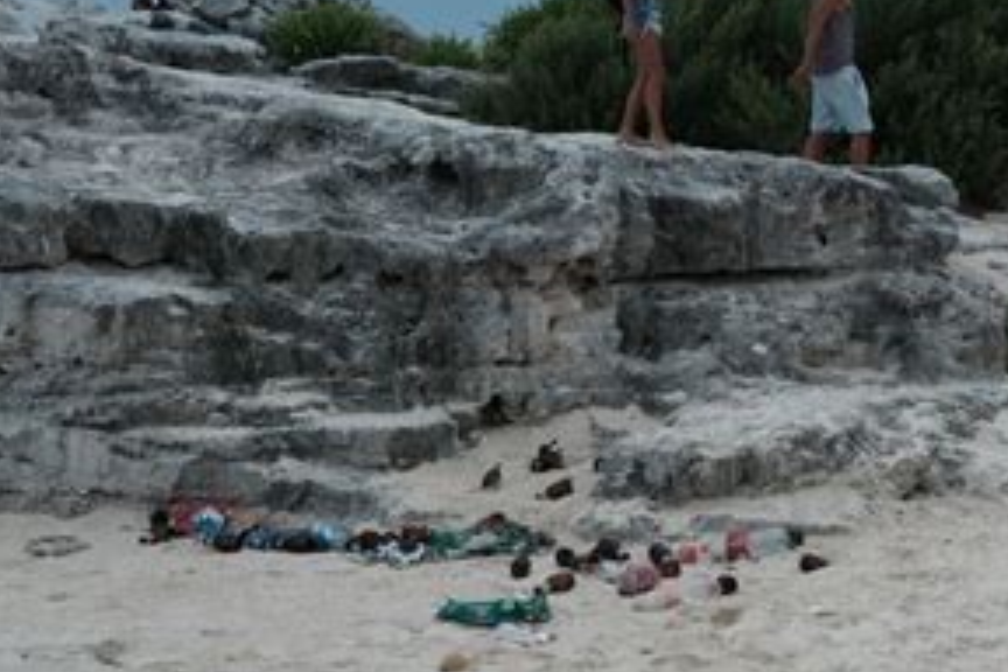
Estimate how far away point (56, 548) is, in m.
6.082
